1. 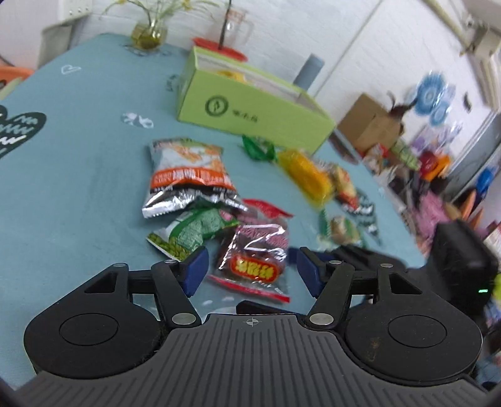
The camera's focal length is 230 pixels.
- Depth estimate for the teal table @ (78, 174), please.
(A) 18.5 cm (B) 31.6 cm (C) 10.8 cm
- (A) 18.5 cm
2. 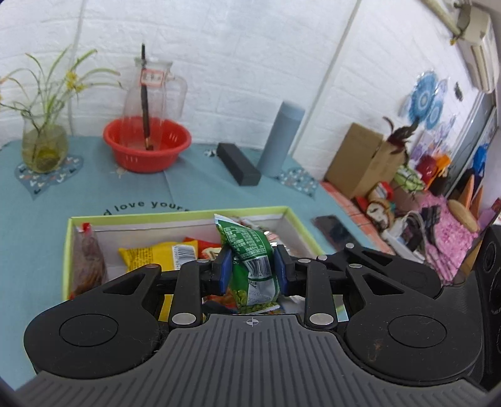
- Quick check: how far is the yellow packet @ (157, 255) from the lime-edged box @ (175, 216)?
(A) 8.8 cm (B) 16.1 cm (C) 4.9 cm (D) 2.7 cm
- (C) 4.9 cm
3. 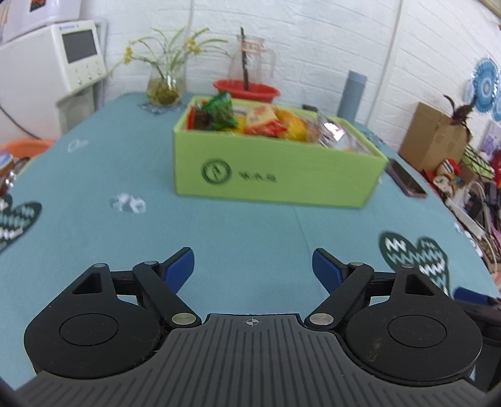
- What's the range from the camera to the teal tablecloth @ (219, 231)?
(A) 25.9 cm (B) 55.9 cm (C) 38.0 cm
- (A) 25.9 cm
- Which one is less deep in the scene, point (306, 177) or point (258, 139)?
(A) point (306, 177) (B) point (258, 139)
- (B) point (258, 139)
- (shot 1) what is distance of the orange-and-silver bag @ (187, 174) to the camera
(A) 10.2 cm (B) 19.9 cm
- (B) 19.9 cm
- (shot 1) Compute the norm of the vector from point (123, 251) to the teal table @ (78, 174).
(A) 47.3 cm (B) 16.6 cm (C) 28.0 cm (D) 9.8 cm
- (D) 9.8 cm
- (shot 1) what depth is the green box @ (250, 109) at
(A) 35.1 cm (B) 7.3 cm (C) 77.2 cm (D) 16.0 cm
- (A) 35.1 cm
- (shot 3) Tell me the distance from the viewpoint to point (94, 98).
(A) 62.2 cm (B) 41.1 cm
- (A) 62.2 cm
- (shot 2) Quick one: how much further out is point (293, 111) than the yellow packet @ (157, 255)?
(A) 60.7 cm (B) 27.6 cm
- (B) 27.6 cm
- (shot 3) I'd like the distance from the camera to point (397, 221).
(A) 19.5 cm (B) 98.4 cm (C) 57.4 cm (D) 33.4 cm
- (D) 33.4 cm
